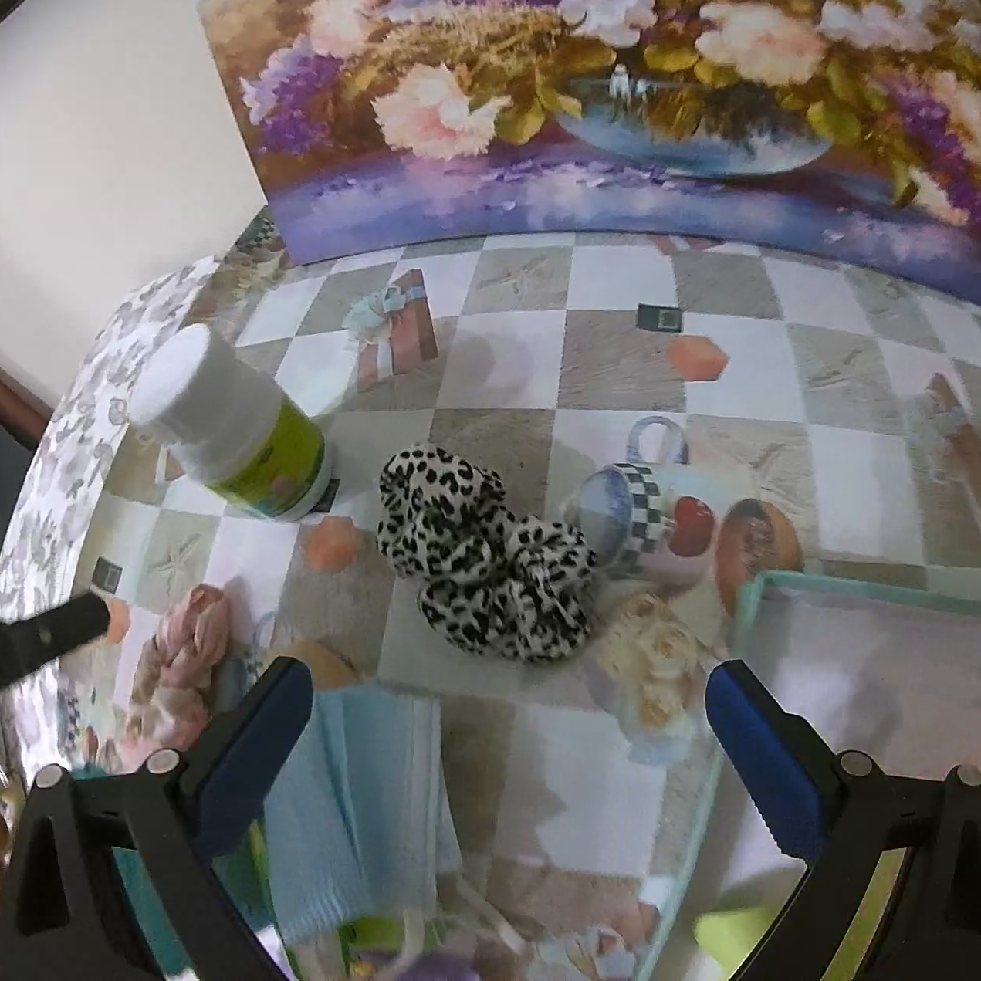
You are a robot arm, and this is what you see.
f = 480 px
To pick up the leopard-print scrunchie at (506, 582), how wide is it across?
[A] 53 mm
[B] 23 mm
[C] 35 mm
[A] 53 mm
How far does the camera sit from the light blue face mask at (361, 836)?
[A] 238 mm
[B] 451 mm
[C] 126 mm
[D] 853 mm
[C] 126 mm
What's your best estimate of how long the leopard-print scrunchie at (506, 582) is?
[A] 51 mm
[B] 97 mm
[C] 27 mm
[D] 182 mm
[B] 97 mm
